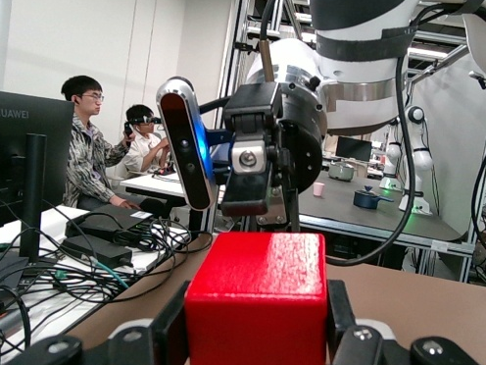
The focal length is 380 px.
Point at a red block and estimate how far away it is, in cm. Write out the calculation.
Pixel: (257, 296)
Endpoints: (185, 310), (326, 310)
Span in pixels = 326 − 185 = 141 px
True span ≈ 4.9 cm
Depth = focal length × true span ÷ span in pixels = 380 × 4.9 ÷ 141 = 13.2 cm
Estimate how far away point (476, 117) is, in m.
2.20
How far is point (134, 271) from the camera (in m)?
0.98
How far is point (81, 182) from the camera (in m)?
2.08
